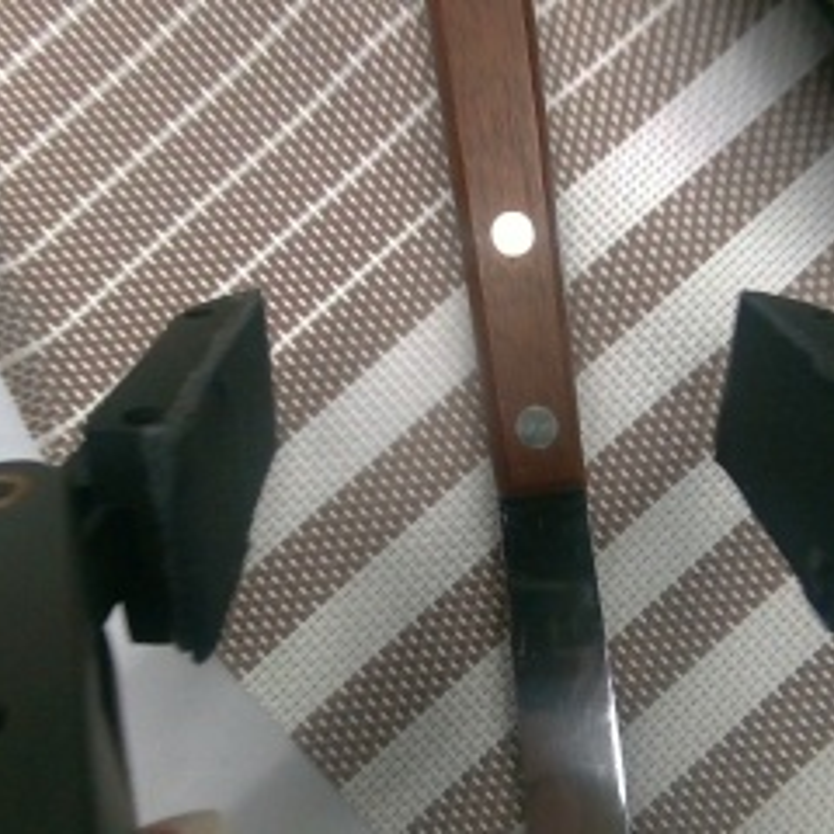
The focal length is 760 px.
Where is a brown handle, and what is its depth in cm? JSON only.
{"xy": [484, 39], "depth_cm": 10.9}
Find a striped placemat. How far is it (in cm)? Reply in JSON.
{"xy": [130, 158], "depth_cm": 11.8}
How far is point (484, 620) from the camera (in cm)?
11.6
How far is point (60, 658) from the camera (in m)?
0.054
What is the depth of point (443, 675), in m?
0.116
